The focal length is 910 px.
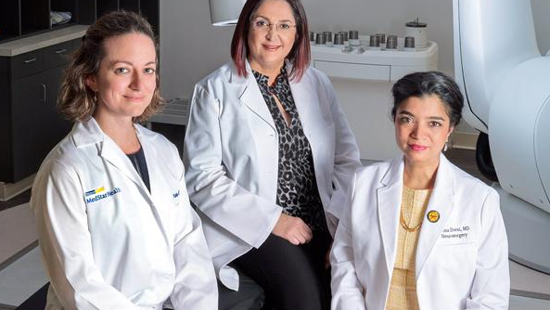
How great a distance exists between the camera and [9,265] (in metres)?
3.81

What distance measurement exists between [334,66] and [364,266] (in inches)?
126

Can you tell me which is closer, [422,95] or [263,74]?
[422,95]

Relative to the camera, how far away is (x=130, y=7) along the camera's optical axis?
6.12 metres

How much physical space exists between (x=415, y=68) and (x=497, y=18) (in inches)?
51.3

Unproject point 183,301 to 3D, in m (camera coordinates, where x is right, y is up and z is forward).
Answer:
(-0.21, -0.33, 2.05)

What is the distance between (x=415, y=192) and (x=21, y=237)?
2.44m

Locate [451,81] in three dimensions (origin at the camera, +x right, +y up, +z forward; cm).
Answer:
(43, 18, 222)

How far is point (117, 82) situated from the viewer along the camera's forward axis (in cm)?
195

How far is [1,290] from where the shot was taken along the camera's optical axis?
357 centimetres

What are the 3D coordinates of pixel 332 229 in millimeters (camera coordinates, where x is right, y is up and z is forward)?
(160, -208, 2523)

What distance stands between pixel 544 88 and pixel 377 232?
1786 millimetres

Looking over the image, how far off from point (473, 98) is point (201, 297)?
2.36m

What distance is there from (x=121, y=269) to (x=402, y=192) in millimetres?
720

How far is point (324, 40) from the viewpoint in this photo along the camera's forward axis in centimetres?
548

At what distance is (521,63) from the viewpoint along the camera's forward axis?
4001mm

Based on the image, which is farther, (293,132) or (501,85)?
(501,85)

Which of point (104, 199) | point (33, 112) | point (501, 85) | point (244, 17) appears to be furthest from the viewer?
point (33, 112)

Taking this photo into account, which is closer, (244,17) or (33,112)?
(244,17)

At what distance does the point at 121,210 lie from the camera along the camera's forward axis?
193 cm

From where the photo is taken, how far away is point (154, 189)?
6.65 ft

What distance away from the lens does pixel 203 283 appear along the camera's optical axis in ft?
6.88

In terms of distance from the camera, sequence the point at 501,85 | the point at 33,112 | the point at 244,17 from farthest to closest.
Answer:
1. the point at 33,112
2. the point at 501,85
3. the point at 244,17
